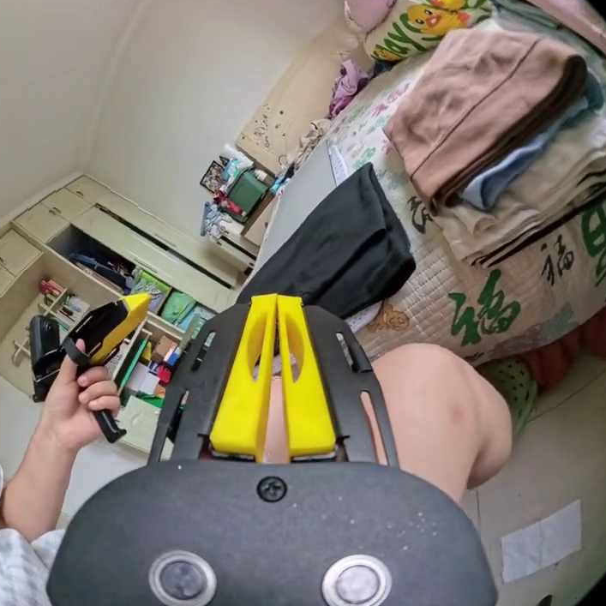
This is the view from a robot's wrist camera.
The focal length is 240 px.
closer to viewer the spot at pixel (276, 124) vs the spot at pixel (400, 267) = the spot at pixel (400, 267)
the spot at pixel (209, 235) compared to the spot at pixel (321, 111), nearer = the spot at pixel (321, 111)
range to the spot at pixel (309, 249) = 0.60 m
